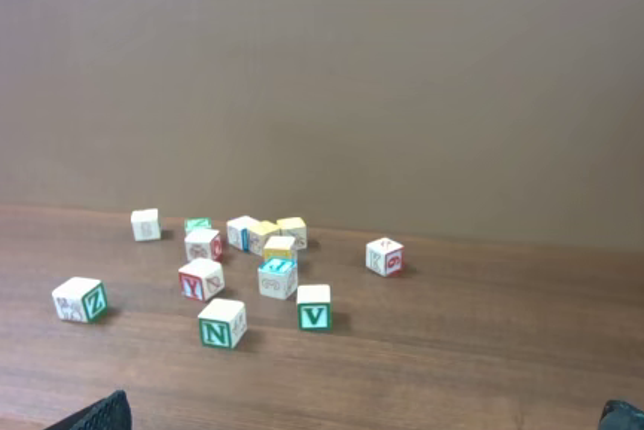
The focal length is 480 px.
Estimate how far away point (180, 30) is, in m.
0.575
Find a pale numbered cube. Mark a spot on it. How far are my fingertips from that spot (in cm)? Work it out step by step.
Where the fingertips would meet: pixel (363, 423), depth ~ 9.5 cm
Pale numbered cube: pixel (201, 274), depth ~ 47.5 cm
Forward = object depth - fingertip depth = 47.5 - 9.5 = 38.0 cm
Right of the fingertips ~ -16.0 cm
Down from the fingertips ~ -0.7 cm
Total distance = sqrt(forward**2 + right**2 + down**2) = sqrt(38.0**2 + (-16.0)**2 + (-0.7)**2) = 41.2 cm
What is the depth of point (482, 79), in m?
0.546
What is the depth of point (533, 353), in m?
0.416
